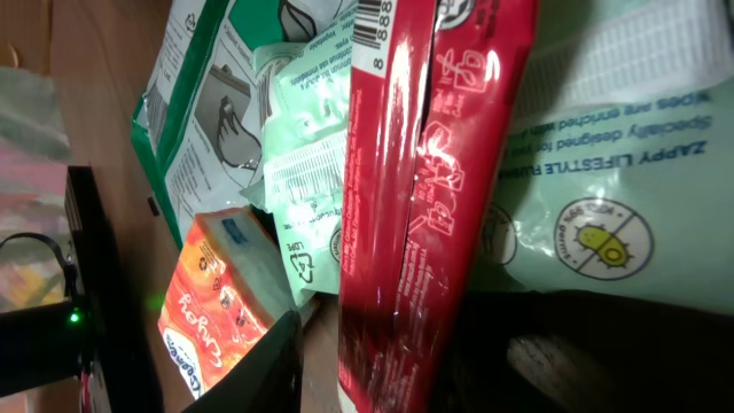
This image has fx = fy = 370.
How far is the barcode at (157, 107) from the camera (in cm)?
19.0
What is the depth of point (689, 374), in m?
0.06
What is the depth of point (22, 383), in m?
0.27
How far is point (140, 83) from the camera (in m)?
0.27
